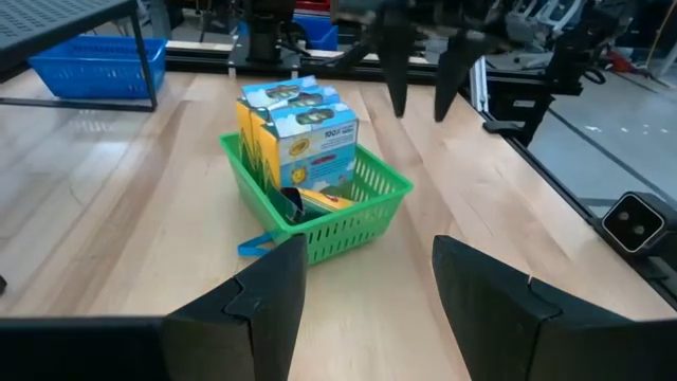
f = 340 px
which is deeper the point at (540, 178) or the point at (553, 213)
the point at (540, 178)
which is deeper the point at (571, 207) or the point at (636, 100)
the point at (636, 100)
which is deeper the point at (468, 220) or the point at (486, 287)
the point at (468, 220)
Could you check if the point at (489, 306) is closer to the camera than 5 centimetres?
no
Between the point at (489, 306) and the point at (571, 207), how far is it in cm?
38.9 centimetres
